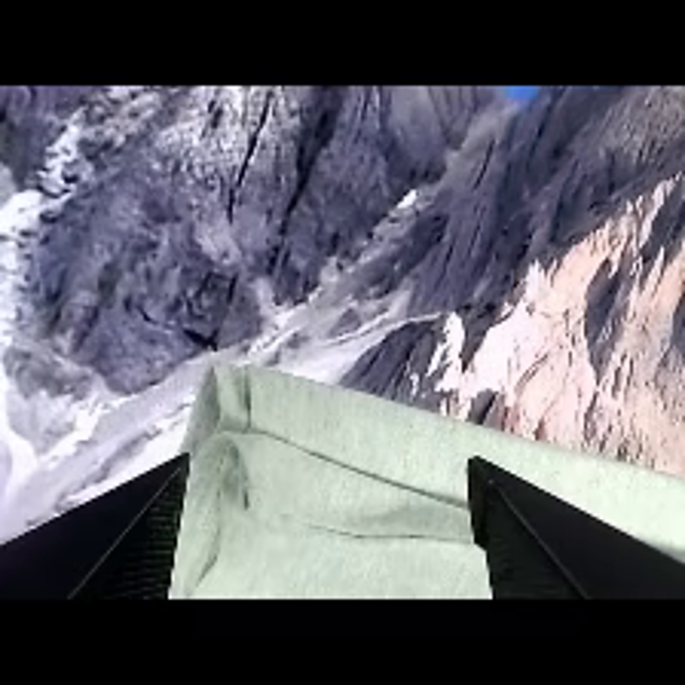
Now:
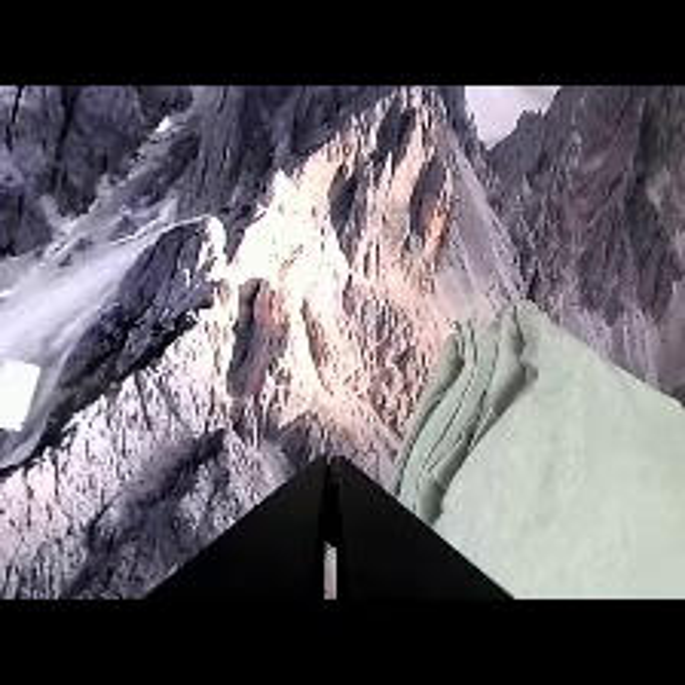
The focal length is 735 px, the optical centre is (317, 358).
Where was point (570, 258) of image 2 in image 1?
out of view
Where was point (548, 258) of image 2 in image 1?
out of view
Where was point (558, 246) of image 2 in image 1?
out of view
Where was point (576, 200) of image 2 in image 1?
out of view
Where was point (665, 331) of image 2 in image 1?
out of view
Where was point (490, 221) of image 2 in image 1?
out of view
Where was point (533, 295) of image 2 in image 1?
out of view
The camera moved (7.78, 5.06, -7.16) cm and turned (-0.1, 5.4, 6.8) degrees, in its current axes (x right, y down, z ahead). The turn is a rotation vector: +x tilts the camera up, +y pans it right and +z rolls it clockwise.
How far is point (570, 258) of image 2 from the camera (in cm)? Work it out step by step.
Same point in image 1: out of view, so can't triangulate
Estimated depth ≈ 49.5 cm
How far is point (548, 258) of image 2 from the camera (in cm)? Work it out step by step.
Same point in image 1: out of view, so can't triangulate
Estimated depth ≈ 48.7 cm
